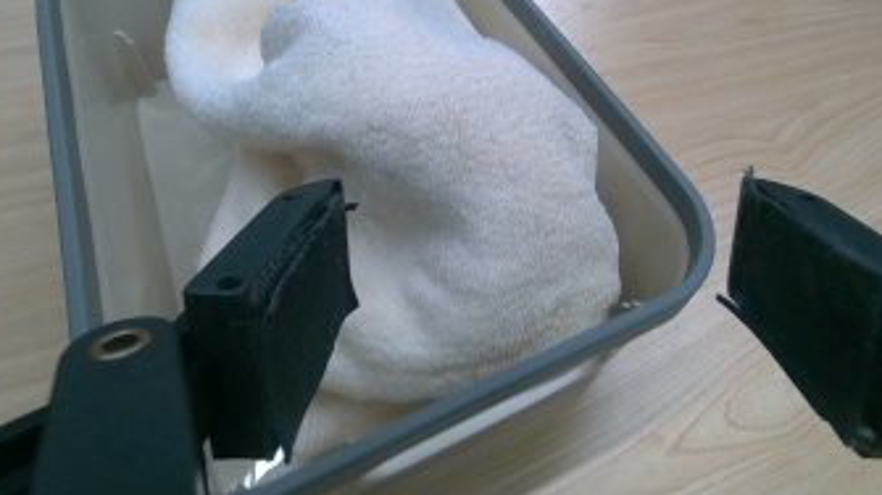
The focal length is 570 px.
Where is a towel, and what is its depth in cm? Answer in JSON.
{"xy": [343, 72], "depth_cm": 17.7}
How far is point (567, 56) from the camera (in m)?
0.245
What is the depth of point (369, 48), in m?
0.180
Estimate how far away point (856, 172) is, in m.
0.352
